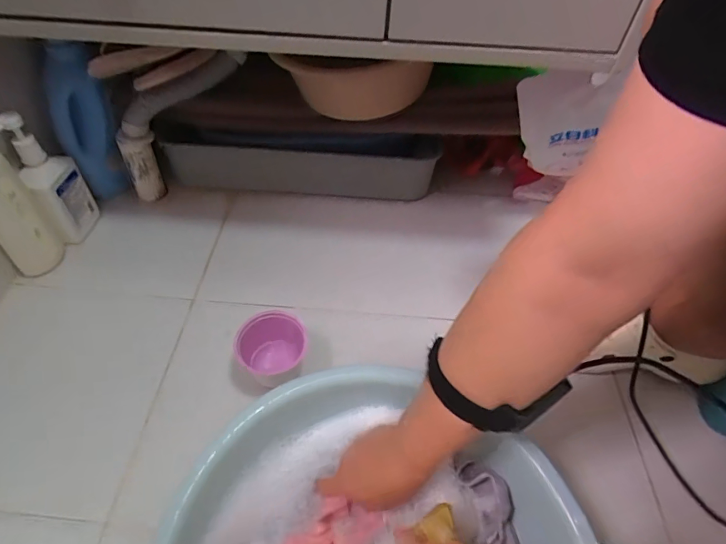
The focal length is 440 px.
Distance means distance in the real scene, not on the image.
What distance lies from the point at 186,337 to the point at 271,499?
28.3cm

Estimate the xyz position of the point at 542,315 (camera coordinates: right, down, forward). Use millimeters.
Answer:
(110, 27, 276)

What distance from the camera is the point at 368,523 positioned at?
0.431m

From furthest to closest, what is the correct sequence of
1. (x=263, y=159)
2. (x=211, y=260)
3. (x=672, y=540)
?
1. (x=263, y=159)
2. (x=211, y=260)
3. (x=672, y=540)

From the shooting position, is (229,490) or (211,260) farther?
(211,260)

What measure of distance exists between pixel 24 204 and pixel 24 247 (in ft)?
0.211

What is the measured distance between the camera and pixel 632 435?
523 mm

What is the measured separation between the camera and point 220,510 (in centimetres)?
40.9

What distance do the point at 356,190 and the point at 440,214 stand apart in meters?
0.159

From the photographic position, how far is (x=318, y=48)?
18.69 inches

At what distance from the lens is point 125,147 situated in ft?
2.383

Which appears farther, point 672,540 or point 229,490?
point 672,540

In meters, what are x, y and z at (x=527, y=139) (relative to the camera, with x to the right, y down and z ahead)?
(0.238, -0.192, 0.649)

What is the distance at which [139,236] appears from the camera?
71.5 centimetres

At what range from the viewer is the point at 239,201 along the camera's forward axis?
0.817 metres

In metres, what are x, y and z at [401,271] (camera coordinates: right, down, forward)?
(0.061, -0.001, 0.708)

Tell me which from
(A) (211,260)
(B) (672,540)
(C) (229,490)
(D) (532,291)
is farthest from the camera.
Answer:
(A) (211,260)

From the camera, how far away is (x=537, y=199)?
31.78 inches

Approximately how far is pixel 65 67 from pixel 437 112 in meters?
0.571

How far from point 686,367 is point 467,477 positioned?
13.36 inches

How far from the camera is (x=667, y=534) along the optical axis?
46.6 cm

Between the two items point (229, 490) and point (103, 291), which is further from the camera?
point (103, 291)

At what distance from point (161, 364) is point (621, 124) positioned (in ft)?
1.933
